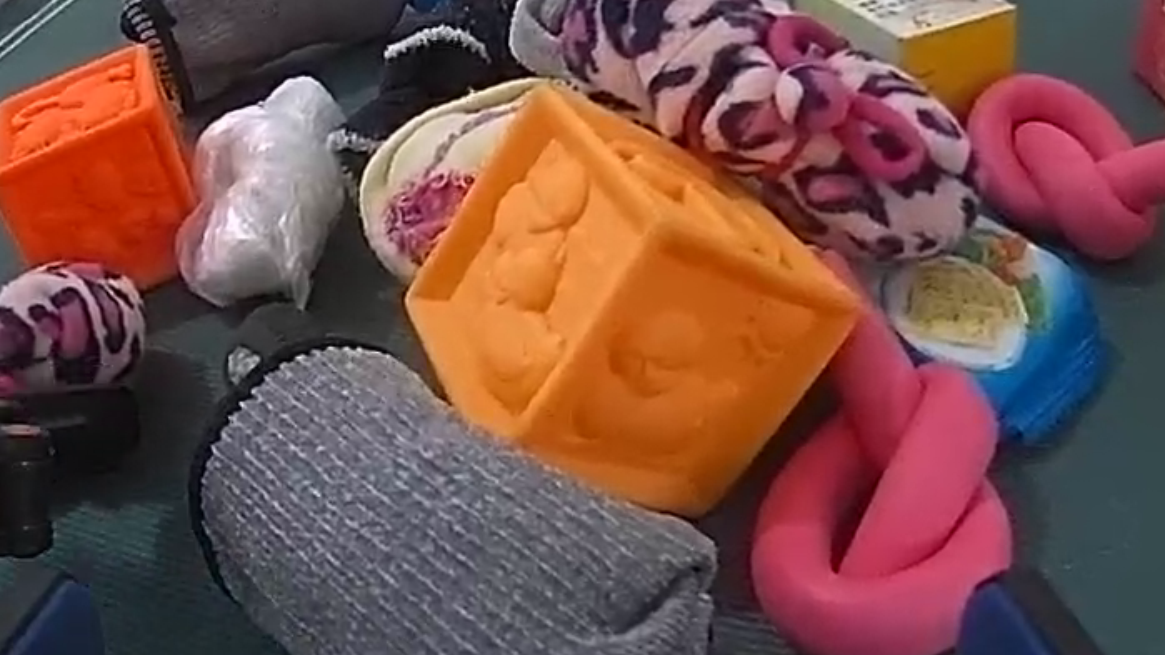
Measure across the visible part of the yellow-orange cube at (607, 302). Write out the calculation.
Actual span ≈ 7.4 cm
Edges: (450, 217), (798, 405)
Apparent span = √((798 - 450)² + (405 - 217)²) = 396 px
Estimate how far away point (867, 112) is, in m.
0.192
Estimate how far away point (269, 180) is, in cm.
25.5
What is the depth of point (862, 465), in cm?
17.8
